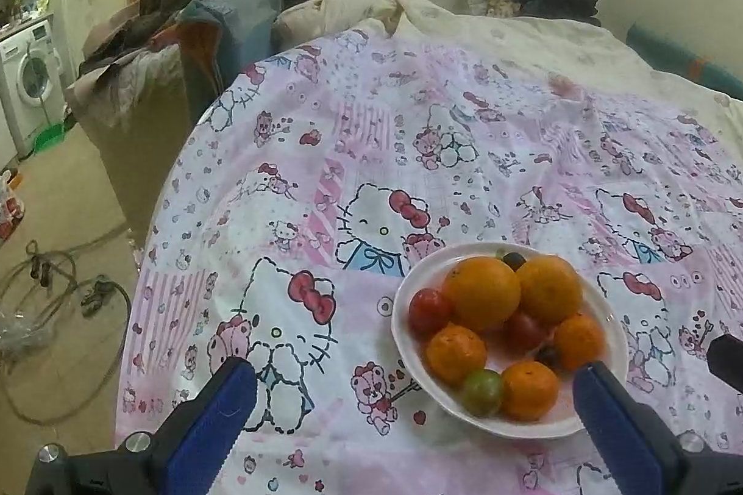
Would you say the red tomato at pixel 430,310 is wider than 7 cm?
nope
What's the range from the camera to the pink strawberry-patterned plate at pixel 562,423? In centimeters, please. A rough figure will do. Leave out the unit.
23
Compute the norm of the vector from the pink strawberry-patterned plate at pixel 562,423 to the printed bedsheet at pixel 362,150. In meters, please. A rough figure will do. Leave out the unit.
0.38
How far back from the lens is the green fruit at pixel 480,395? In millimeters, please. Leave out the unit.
230
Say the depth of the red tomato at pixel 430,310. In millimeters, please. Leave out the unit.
269
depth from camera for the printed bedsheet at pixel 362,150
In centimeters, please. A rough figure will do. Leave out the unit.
46
